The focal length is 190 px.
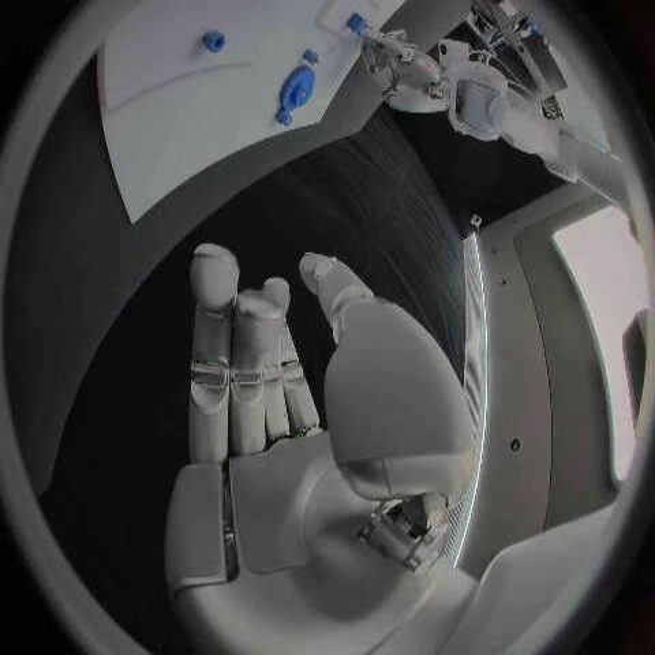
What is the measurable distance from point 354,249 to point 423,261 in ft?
2.506

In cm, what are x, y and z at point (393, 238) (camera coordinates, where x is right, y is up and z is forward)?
(45.3, 45.4, 106.9)

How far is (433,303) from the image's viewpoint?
1218 millimetres

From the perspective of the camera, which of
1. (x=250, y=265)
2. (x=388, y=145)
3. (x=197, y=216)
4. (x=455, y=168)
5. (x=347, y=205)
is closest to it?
(x=197, y=216)

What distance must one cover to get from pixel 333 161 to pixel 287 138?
0.777m

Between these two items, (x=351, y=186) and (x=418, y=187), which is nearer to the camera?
(x=351, y=186)

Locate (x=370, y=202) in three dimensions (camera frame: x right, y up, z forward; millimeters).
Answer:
(294, 610, 1007)

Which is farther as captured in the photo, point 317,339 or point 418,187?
point 418,187

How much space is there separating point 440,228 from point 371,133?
3.635ft

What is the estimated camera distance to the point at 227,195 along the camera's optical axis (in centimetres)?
27.2

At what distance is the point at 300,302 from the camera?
0.636 m

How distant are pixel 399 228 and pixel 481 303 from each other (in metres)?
1.326

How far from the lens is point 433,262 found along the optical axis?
1373 mm

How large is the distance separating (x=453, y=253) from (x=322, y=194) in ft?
6.355

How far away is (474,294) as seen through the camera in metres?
1.696

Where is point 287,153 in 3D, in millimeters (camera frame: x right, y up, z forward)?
(-78, 308, 336)

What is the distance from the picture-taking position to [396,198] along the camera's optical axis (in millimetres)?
1228

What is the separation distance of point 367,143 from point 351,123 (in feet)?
3.352

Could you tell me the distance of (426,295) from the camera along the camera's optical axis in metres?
1.179

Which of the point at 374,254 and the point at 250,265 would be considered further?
the point at 374,254

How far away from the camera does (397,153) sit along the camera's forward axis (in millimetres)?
1540

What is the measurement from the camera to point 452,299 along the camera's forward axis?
148.0cm

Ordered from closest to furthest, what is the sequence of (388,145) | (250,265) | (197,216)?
(197,216) < (250,265) < (388,145)
